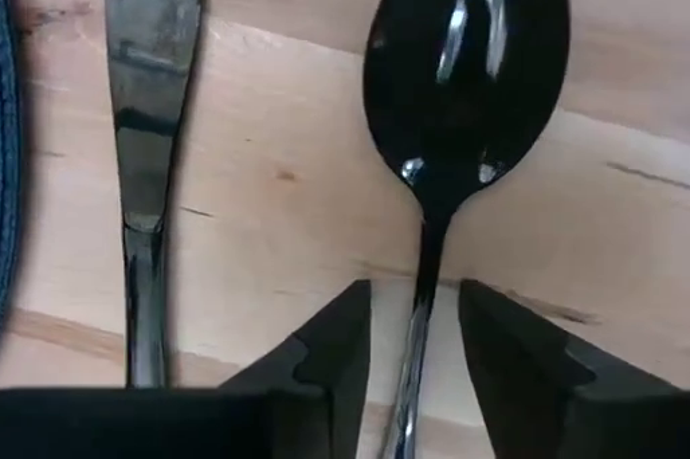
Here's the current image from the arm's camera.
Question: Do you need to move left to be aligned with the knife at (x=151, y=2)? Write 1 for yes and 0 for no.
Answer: 1

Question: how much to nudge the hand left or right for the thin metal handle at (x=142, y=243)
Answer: left: 71 mm

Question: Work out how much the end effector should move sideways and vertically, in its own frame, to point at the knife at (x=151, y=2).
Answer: left: 60 mm, up: 67 mm

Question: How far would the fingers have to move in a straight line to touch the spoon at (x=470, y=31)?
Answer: 61 mm

